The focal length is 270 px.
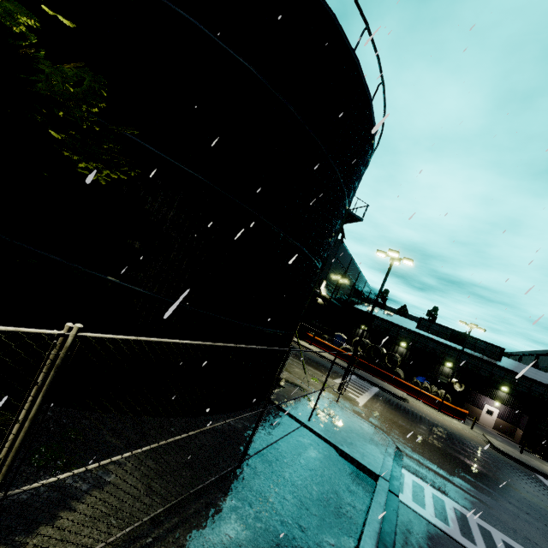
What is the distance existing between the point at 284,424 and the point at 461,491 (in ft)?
27.8

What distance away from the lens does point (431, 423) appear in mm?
22438

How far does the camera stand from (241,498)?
226 inches

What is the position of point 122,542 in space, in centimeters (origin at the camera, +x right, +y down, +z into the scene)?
(-220, 389, 397)

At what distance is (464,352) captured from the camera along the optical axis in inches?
1447

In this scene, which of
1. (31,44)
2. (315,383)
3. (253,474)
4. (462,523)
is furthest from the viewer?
(315,383)

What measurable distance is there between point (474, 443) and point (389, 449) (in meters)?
17.0

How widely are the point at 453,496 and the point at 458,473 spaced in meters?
3.63

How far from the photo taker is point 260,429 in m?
8.93

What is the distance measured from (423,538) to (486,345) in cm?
4061

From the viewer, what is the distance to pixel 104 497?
14.8 feet

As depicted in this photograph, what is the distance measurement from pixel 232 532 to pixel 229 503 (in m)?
0.61

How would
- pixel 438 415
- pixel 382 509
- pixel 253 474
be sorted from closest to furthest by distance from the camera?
pixel 253 474, pixel 382 509, pixel 438 415

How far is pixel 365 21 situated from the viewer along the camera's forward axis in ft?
28.6

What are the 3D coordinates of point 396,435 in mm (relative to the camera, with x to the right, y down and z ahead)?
(6811, 8946, 15188)

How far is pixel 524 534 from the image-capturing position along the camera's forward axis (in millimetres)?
10195

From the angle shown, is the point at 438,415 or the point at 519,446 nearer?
the point at 438,415

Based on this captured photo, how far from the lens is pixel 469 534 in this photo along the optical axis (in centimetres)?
853

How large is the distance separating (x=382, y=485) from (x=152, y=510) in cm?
714

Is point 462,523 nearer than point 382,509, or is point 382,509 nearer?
point 382,509

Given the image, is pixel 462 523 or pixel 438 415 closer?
pixel 462 523

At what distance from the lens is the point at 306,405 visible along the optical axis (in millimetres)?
12656

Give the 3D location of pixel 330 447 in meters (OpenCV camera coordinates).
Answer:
(2.02, 6.24, 9.87)
